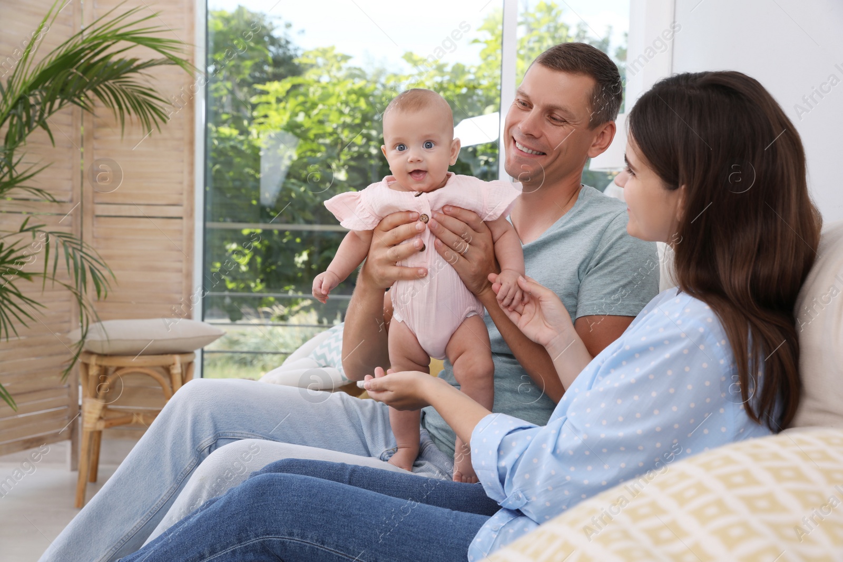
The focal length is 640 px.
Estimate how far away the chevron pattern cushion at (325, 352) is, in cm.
232.8
